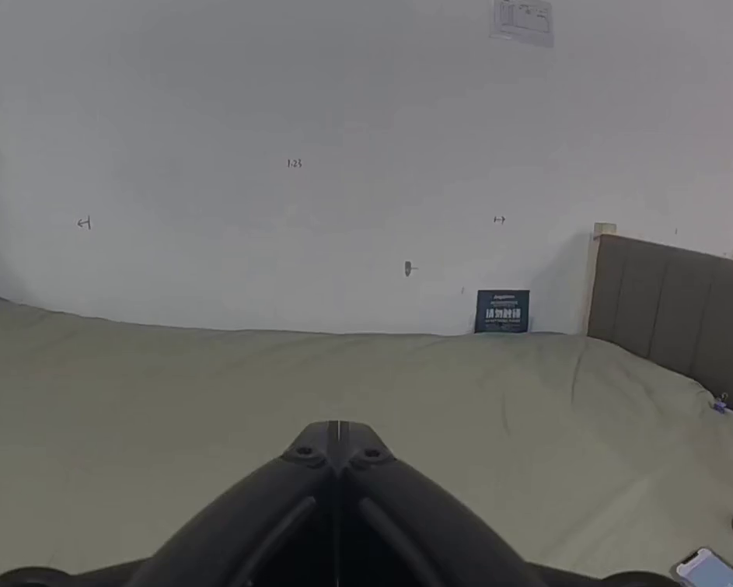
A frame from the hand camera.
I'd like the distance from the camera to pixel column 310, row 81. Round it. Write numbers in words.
one hundred eleven centimetres

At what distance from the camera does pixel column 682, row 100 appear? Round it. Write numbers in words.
one hundred twenty-four centimetres

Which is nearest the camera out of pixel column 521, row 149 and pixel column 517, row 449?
pixel column 517, row 449

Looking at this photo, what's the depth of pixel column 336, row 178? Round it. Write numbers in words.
one hundred eighteen centimetres

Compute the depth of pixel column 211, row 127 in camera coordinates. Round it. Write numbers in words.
one hundred eleven centimetres

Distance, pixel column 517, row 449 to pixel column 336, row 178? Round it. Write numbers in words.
eighty-three centimetres

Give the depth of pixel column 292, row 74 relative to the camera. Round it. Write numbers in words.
one hundred ten centimetres

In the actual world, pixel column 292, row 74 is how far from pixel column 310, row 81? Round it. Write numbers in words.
five centimetres

